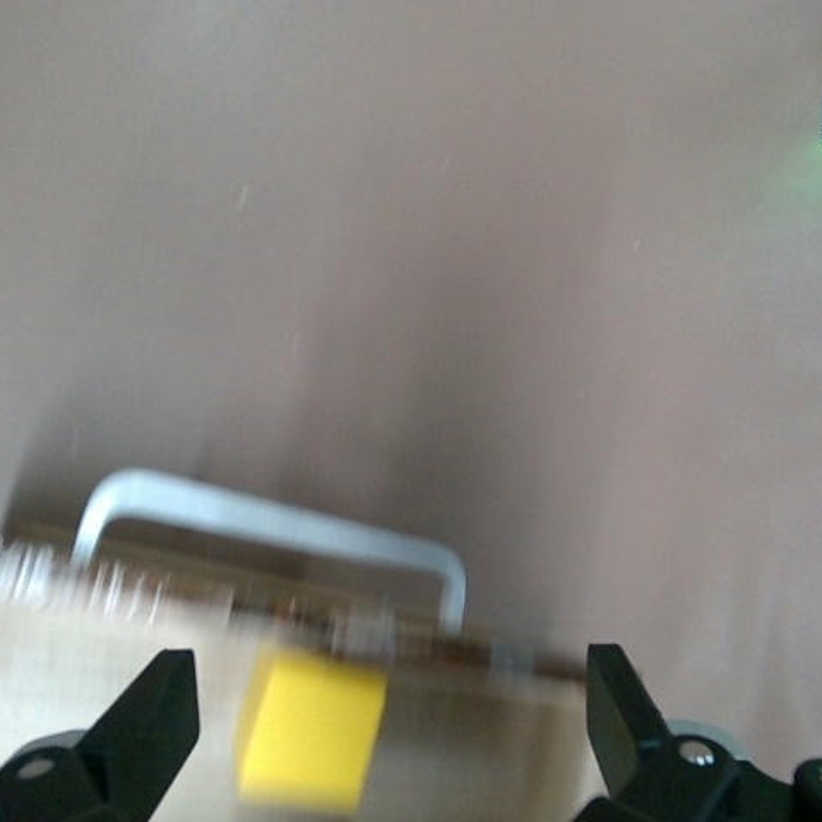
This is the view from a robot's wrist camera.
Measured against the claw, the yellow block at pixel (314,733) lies left.
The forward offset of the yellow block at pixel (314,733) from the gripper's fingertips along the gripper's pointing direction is 11.3 cm.
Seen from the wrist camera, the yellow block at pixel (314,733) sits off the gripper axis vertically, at 8.3 cm down.
